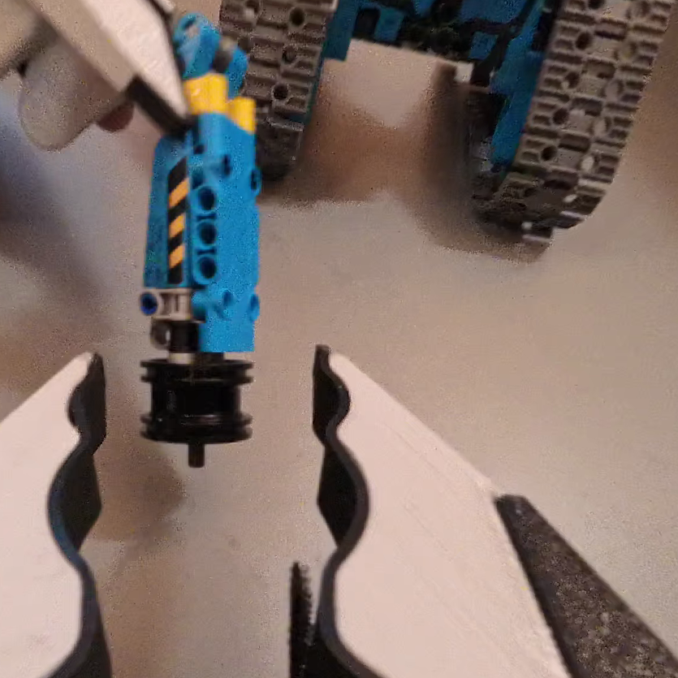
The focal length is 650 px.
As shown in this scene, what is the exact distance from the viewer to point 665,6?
10.62 inches

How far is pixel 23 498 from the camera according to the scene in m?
0.083

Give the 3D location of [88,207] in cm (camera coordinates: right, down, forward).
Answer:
(-10.2, -5.0, 25.1)

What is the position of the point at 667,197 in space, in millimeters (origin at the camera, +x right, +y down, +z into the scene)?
(140, -58, 344)

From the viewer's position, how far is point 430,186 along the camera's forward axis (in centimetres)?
30.9

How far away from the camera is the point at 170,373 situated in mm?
156

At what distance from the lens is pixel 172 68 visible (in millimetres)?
157

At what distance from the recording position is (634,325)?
29.0cm

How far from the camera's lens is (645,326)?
0.292 m

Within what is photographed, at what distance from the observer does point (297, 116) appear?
0.838ft

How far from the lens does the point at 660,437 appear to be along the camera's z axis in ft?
0.852
